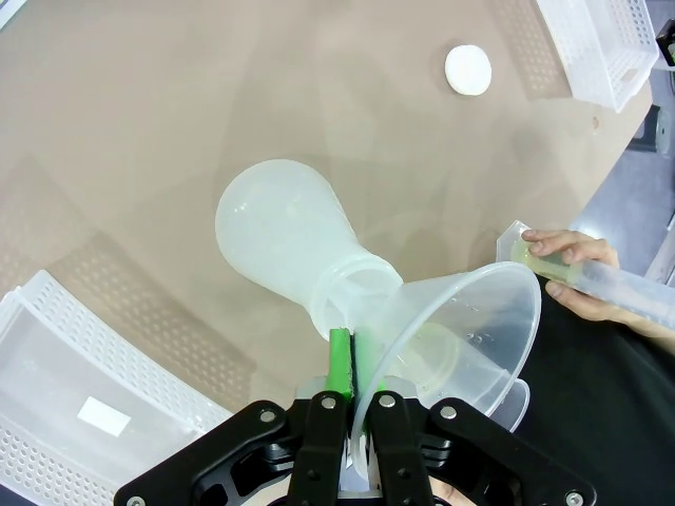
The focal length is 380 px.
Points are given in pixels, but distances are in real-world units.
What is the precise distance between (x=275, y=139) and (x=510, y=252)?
0.31 metres

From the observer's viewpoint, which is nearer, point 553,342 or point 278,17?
point 278,17

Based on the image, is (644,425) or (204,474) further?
(644,425)

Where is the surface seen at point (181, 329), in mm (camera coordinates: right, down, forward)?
(-142, 65, 320)

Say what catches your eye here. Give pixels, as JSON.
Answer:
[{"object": "flask", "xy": [280, 237]}]

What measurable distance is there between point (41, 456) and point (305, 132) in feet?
1.42

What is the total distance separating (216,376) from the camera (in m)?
0.35

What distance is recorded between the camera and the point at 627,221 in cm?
229.4

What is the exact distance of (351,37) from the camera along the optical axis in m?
0.29

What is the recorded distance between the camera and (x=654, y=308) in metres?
0.25

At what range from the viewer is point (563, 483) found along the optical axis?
0.07m

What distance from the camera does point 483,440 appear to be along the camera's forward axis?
8.6cm

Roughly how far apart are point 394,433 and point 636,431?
41.2 cm

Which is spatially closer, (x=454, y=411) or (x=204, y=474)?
(x=204, y=474)

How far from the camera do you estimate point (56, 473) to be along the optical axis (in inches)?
10.99

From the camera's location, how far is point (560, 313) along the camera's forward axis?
17.79 inches

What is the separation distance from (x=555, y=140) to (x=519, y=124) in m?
0.08

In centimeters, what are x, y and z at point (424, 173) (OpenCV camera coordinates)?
(8.4, -8.3, 36.5)
